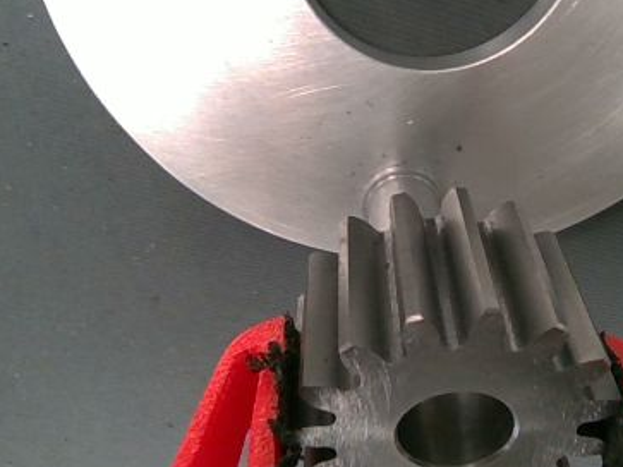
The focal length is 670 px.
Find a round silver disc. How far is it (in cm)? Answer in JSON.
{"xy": [187, 21], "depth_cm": 12.0}
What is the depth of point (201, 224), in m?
0.145
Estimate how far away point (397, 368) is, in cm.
7.7
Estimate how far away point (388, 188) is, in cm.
13.6
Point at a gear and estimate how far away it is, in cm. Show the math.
Position in the image: (455, 364)
Endpoints: (303, 355), (605, 351)
Span in pixels = sqrt((605 - 303)^2 + (355 - 351)^2) = 302 px
Physical span ≈ 3.6 cm
Depth = focal length * physical span / span in pixels = 670 * 3.6 / 302 = 8.0 cm
